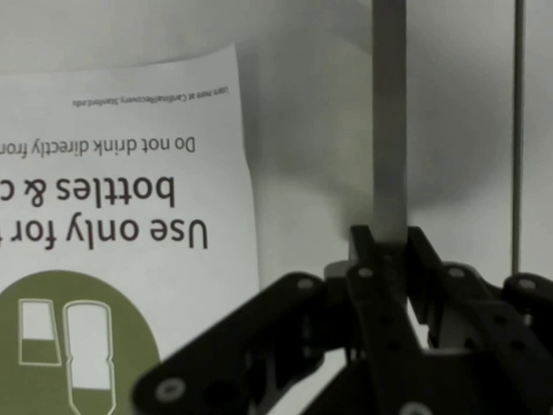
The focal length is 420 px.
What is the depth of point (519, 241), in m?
0.183
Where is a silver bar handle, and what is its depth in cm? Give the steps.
Position in the image: (390, 126)
Edges: (372, 121), (406, 122)
Apparent size = √((406 − 372)² + (122 − 121)²) = 34 px
True size ≈ 1.2 cm
Distance from the camera = focal length × true size / apparent size = 420 × 1.2 / 34 = 14.8 cm
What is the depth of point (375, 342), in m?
0.090
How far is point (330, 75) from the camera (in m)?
0.186
